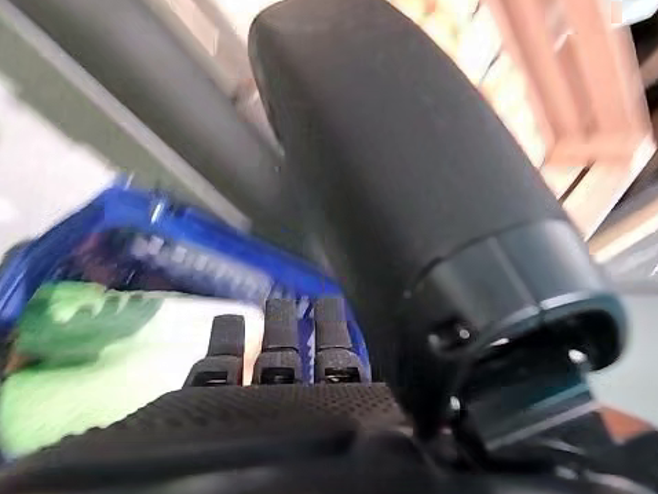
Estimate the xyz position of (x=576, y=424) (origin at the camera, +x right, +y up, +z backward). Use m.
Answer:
(0.034, -0.025, -0.057)

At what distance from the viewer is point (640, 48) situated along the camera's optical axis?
51.6 cm

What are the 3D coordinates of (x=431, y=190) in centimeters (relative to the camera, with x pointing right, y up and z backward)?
(1.5, 0.8, -6.1)

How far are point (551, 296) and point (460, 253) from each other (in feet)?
0.039

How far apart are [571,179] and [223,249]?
53.3cm

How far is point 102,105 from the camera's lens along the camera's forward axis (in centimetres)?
65.5

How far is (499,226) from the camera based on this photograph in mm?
57

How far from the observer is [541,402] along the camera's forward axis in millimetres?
58

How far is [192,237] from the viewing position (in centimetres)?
39.3

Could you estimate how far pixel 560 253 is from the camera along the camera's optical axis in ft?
0.184

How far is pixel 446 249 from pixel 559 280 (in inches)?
0.57

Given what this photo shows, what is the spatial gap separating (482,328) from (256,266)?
0.411m

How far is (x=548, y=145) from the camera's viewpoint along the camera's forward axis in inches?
25.43

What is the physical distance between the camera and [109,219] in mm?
341

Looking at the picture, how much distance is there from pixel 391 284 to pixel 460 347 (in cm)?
1.3

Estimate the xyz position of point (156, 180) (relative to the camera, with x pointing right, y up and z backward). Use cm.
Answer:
(-29.6, 11.3, -71.7)

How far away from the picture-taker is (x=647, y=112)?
0.568 meters

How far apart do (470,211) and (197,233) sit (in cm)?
36.6
